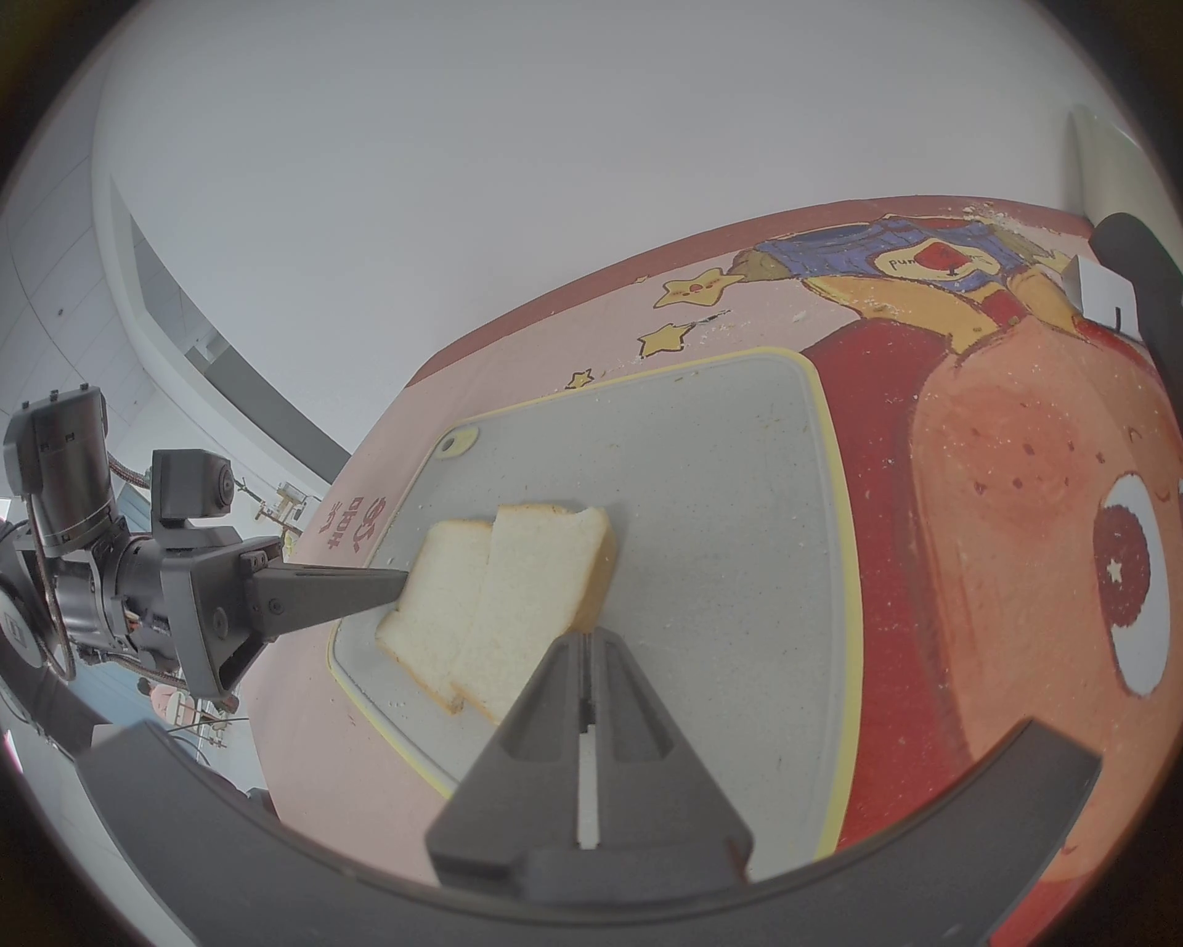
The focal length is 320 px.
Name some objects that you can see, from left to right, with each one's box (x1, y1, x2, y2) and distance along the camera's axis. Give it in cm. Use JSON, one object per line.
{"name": "gray cutting board", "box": [330, 350, 861, 880], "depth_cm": 10.0}
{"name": "white bread slice", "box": [376, 520, 493, 714], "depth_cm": 11.4}
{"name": "white bread slice", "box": [451, 504, 616, 723], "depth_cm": 10.2}

